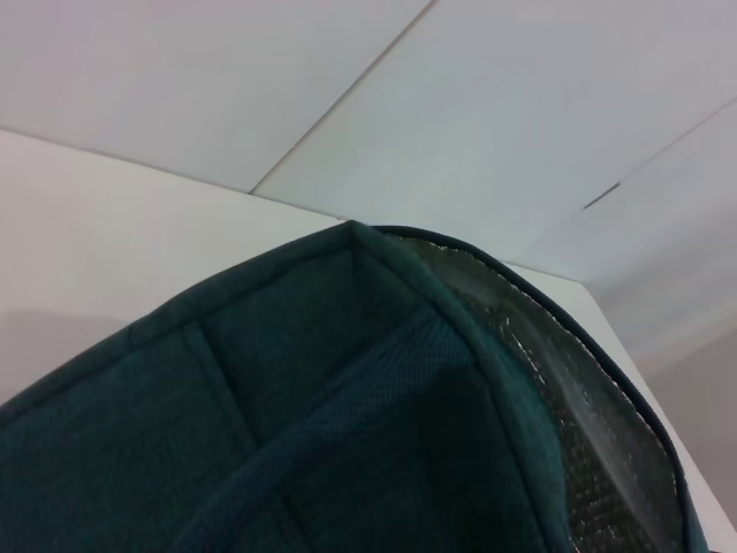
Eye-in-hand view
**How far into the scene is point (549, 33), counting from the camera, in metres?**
0.468

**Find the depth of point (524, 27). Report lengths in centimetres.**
45.3

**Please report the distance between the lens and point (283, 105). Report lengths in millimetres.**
440

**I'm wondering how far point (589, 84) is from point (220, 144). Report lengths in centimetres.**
28.3

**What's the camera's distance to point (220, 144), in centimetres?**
45.3

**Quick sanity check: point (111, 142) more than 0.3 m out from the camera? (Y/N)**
Y

